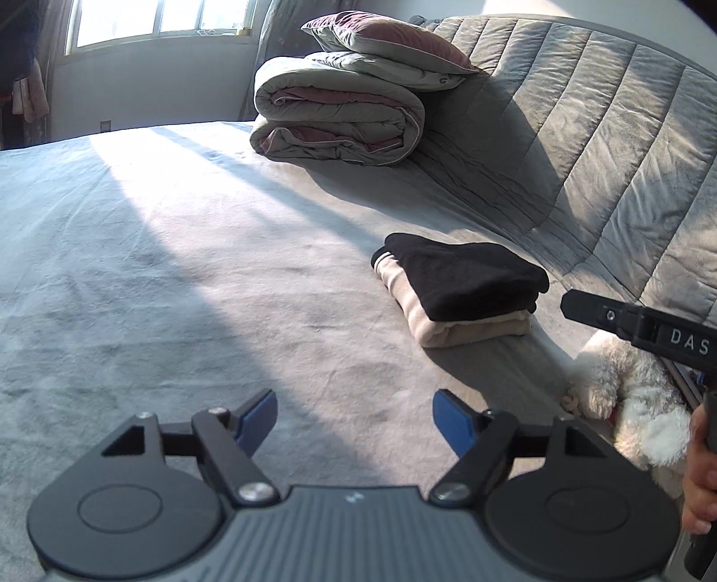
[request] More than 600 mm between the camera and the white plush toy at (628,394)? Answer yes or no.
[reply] No.
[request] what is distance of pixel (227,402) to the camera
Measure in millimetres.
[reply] 285 mm.
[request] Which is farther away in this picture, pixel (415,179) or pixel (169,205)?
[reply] Pixel (415,179).
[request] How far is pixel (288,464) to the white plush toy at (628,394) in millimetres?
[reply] 442 mm.
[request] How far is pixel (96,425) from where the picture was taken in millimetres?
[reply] 223 mm.
